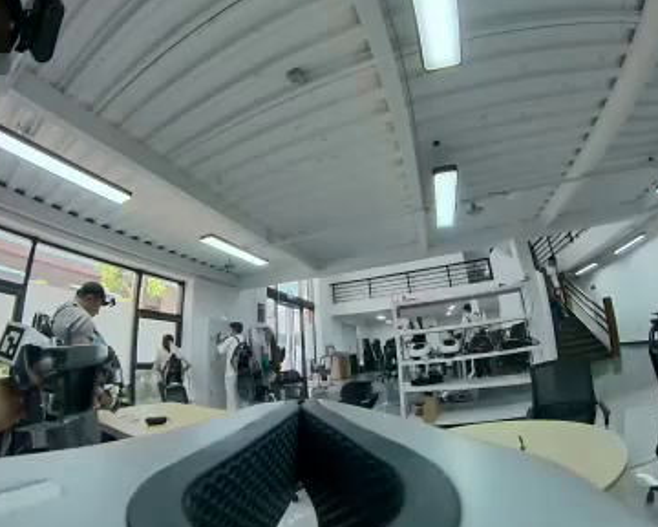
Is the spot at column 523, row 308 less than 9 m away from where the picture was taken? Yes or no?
Yes.

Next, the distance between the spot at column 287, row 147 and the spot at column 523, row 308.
Close to 4070 mm.

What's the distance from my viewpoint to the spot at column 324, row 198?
3083 mm or so.

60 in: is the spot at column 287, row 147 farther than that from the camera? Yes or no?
Yes.

